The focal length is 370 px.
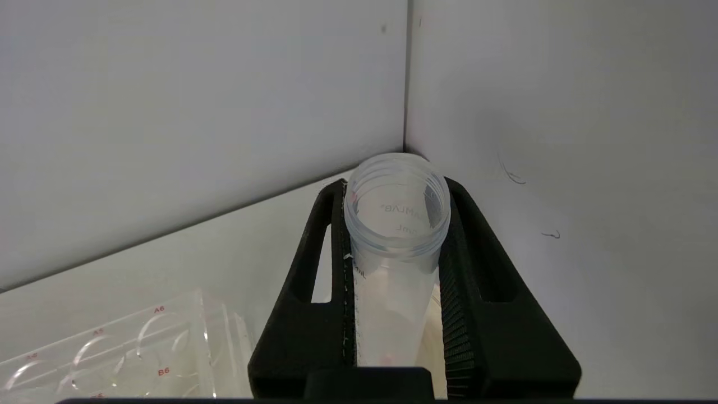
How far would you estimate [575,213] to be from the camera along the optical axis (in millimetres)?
169

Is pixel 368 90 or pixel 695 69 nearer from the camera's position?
pixel 695 69

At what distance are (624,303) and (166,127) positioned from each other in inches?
11.25

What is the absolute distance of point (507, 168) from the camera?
0.691 feet

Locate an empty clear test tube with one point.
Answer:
[392, 247]

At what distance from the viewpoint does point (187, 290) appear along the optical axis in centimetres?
29.9

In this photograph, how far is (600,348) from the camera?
0.188 metres

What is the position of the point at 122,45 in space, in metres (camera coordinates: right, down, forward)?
(-0.133, -0.090, 0.201)

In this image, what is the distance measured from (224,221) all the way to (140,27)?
17.4 cm

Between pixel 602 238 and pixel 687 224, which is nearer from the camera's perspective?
pixel 687 224

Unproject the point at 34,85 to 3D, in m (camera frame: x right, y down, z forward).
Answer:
(-0.181, -0.067, 0.201)

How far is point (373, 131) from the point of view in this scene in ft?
1.112

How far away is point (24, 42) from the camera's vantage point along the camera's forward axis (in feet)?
0.602

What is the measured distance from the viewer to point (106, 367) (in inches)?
8.37

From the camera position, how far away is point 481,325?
0.103m

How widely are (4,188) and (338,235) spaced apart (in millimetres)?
254

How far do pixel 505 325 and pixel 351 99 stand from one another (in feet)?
0.771
